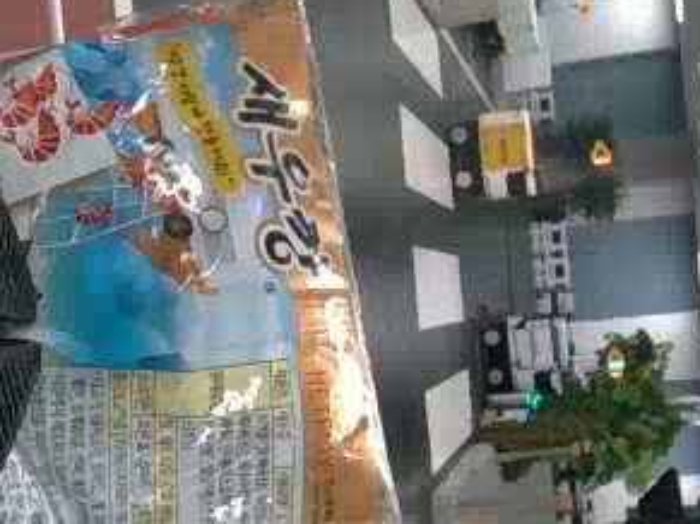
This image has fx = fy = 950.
1. What's the 3D distance the surface at x=68, y=349 to the surface at x=193, y=102?
Around 5.6cm
2. Find the depth of the surface at x=193, y=102.
Around 19.5cm
3. What's the distance from my viewpoint to the surface at x=617, y=272?
Around 781.2cm
4. What is the distance between the camera and the surface at x=458, y=520?
Around 555.7cm
5. If I'm looking through this camera, how far away is the surface at x=82, y=73?
Around 19.5cm
